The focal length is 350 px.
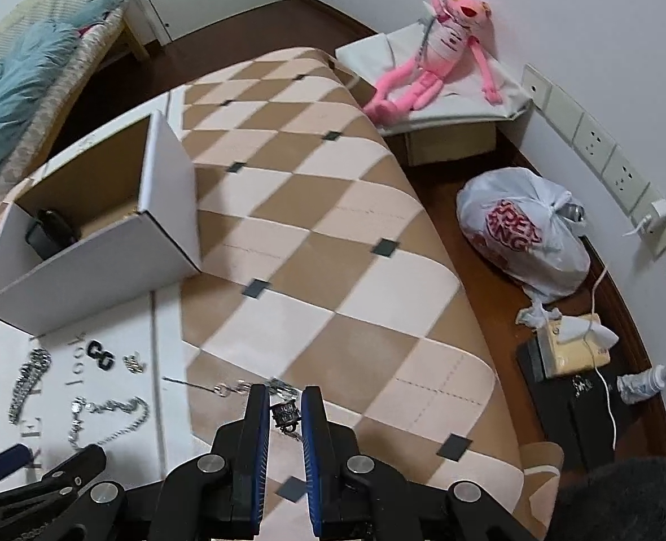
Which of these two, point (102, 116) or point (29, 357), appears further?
point (102, 116)

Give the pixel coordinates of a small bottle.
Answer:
[648,381]

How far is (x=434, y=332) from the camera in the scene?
0.183 metres

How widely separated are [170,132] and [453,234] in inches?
24.64

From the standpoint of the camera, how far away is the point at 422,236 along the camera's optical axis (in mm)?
214

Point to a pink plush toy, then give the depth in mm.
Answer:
[439, 48], 655 mm

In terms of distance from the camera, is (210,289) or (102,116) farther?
(102,116)

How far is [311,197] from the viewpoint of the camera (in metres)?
0.244

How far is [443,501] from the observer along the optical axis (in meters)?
0.062

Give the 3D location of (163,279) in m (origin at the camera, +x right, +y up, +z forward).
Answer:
(-0.115, -0.005, 0.217)

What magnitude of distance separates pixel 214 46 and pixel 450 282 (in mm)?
2002

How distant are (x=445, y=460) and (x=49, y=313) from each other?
0.945 feet

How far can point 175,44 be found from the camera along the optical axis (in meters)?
1.775

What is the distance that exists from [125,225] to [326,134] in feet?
0.591

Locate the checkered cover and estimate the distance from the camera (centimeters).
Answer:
(315, 262), 21.6 centimeters

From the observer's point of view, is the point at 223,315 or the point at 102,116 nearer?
the point at 223,315

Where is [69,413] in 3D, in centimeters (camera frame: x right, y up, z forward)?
(-18.9, -10.1, 18.3)

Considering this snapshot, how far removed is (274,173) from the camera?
0.263m

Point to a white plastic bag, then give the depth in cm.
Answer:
(524,234), 51.5 cm

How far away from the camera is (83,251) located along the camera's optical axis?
0.168 m

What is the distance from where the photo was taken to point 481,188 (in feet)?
2.189

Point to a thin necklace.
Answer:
(225, 389)
